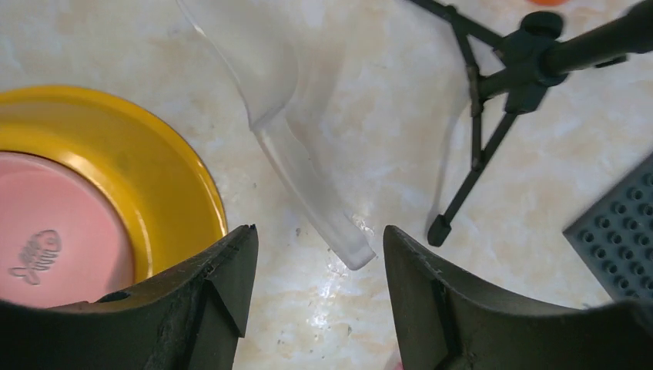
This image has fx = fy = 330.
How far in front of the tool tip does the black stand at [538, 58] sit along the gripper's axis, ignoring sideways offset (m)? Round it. 0.07 m in the pointing direction.
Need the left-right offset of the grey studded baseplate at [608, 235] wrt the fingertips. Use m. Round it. It's 0.22 m right.
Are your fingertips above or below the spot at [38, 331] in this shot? In the shot, the fingertips are above the spot at [38, 331].
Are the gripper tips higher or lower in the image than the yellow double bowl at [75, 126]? The gripper tips are lower in the image.
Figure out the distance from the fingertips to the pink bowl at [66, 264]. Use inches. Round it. Roughly 7 in.
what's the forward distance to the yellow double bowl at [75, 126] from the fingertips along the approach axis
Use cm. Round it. Still 7 cm.
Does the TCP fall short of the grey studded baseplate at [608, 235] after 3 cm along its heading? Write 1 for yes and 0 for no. 1
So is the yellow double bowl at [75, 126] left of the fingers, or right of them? Looks like left.
